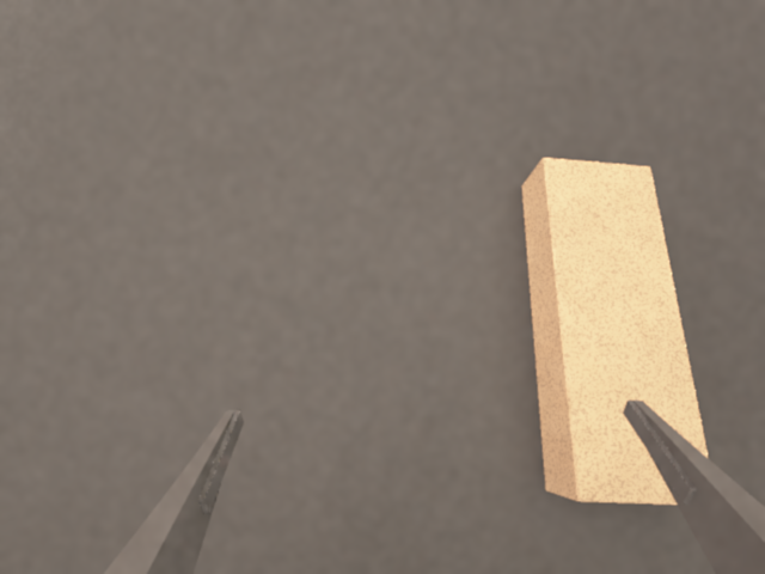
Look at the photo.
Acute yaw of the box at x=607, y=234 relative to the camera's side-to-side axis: 88 degrees
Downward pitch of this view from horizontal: 71 degrees
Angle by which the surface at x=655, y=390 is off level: 0 degrees
